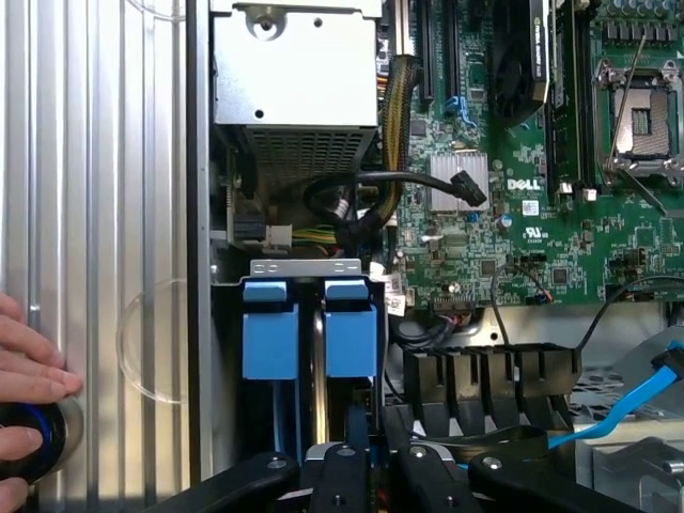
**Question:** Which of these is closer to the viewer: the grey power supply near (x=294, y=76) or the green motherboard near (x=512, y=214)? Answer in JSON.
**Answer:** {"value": "grey power supply"}

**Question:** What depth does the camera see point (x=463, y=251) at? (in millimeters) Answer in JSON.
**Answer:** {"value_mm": 319}

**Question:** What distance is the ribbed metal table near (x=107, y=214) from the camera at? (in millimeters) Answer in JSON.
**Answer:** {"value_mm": 319}

